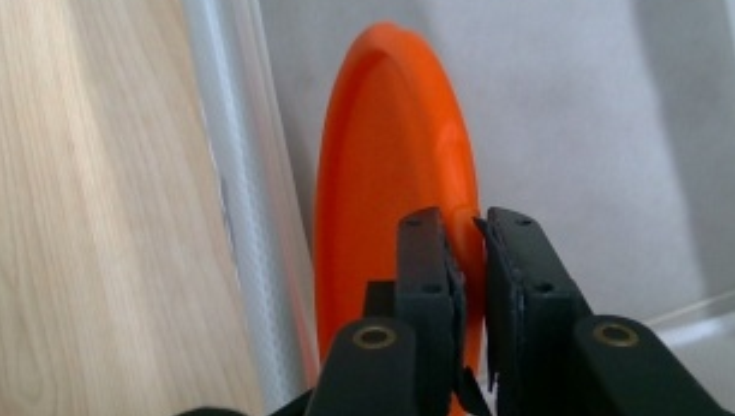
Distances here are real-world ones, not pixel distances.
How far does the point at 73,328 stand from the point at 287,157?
0.131m

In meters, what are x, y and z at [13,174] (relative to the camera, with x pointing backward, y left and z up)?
(-0.266, 0.167, 0.016)

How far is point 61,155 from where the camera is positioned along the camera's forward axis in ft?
0.875

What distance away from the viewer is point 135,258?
26.8 centimetres

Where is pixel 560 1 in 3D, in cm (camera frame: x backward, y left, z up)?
(-28.1, -10.8, 11.5)

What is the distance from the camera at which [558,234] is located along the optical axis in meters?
0.281

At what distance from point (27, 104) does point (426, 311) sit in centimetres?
26.1

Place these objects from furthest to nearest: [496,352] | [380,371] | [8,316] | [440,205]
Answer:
[8,316] → [440,205] → [496,352] → [380,371]

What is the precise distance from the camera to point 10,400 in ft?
0.870

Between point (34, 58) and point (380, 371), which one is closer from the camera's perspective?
point (380, 371)

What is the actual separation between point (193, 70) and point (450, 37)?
13.3cm

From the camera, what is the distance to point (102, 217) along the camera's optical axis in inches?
10.53

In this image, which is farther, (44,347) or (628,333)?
(44,347)

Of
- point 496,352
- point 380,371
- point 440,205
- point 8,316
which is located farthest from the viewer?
point 8,316

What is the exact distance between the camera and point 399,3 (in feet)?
0.909

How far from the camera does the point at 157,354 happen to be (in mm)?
268

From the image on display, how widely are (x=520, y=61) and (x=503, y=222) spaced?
0.654 ft

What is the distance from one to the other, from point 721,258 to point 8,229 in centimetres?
37.6

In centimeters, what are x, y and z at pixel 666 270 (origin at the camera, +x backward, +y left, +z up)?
(-28.2, -17.1, -3.6)

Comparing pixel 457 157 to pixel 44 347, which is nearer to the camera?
pixel 457 157

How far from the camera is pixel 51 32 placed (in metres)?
0.268

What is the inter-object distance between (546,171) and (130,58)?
0.725 feet

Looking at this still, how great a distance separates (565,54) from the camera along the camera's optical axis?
28.1 cm
